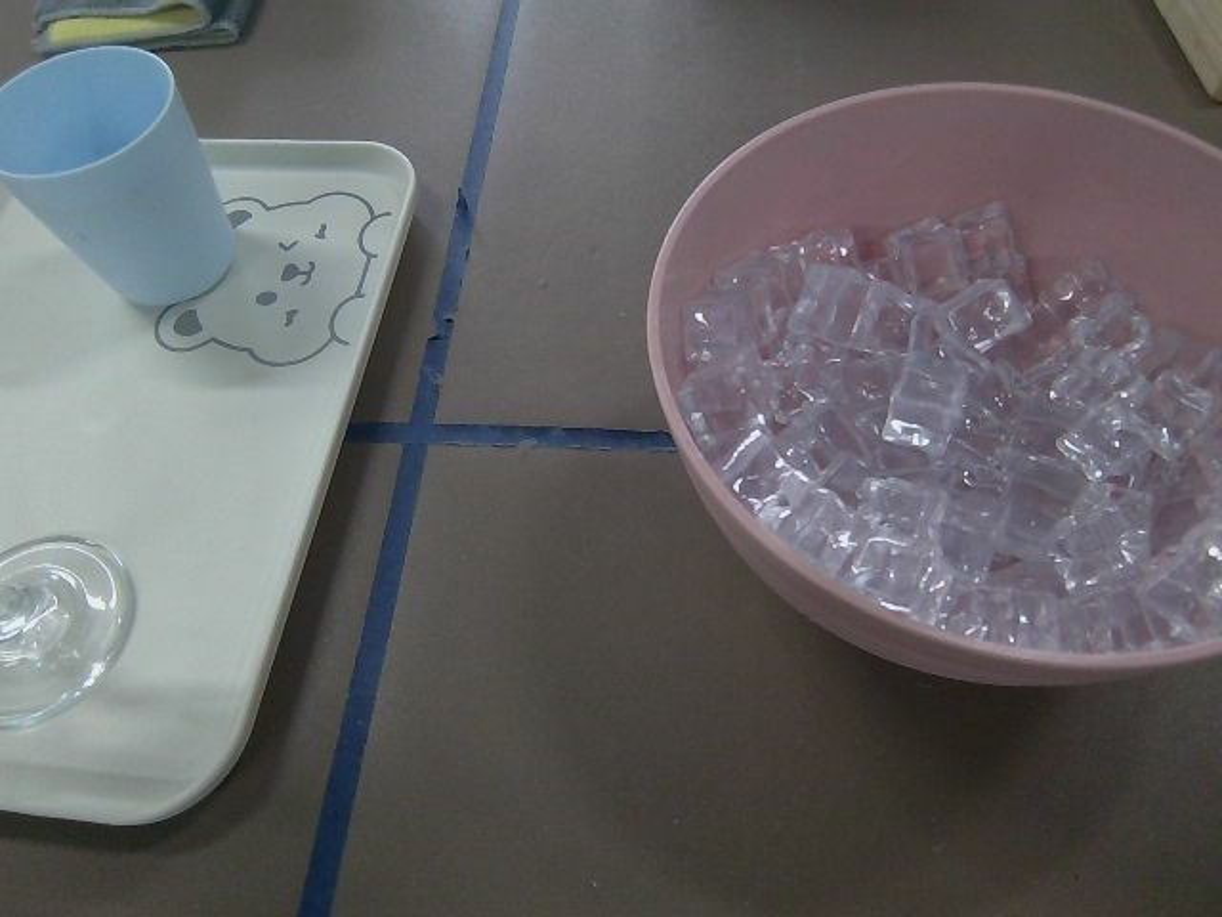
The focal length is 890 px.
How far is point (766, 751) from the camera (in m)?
0.284
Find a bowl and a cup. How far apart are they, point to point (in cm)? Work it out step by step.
Bowl: at (1100, 182), depth ≈ 30.2 cm
Cup: at (128, 186), depth ≈ 34.2 cm
Offset in the image plane ≈ 35.3 cm
Depth offset = 34.2 - 30.2 = 4.0 cm
Straight-line distance = sqrt(offset in the image plane^2 + depth offset^2) = sqrt(35.3^2 + 4.0^2) = 35.5 cm
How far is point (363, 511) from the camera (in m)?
0.339
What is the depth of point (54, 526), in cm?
34.1
